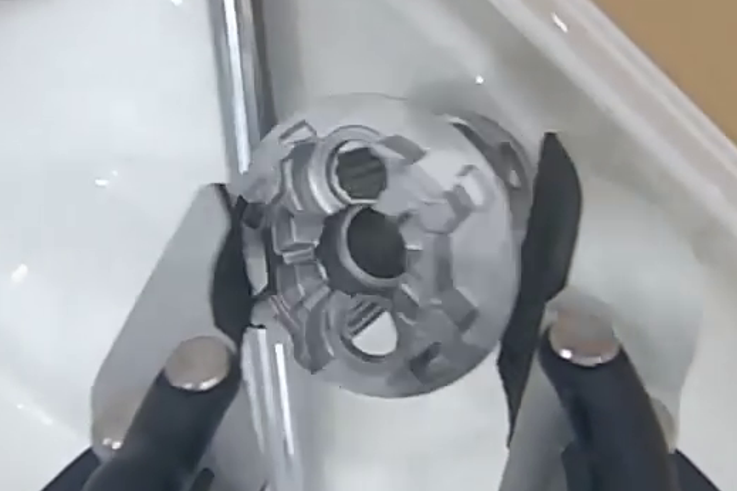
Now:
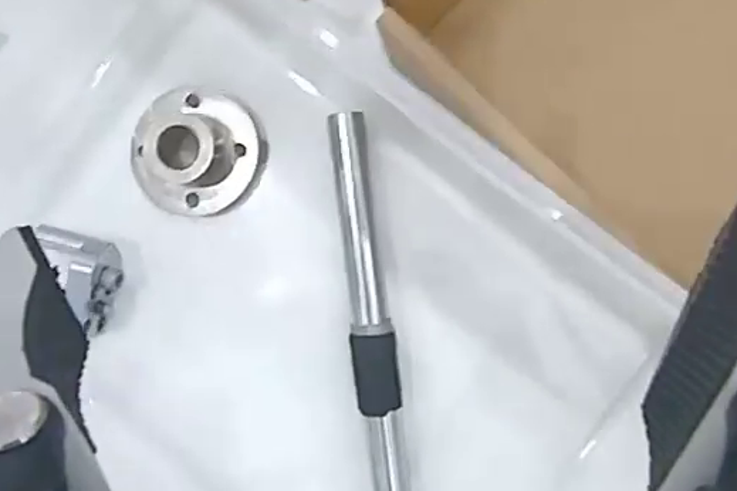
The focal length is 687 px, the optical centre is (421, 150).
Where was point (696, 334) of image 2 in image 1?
on the gripper
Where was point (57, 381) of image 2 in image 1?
on the gripper
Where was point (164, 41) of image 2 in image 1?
out of view
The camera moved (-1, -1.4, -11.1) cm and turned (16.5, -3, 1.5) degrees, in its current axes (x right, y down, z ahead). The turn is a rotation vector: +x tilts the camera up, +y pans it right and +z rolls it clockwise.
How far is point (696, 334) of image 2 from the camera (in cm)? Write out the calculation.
Same point in image 1: it moves with the camera, so can't triangulate
Depth by eye ≈ 9.5 cm
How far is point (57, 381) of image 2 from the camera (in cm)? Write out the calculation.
Same point in image 1: it moves with the camera, so can't triangulate
Depth by eye ≈ 9.1 cm
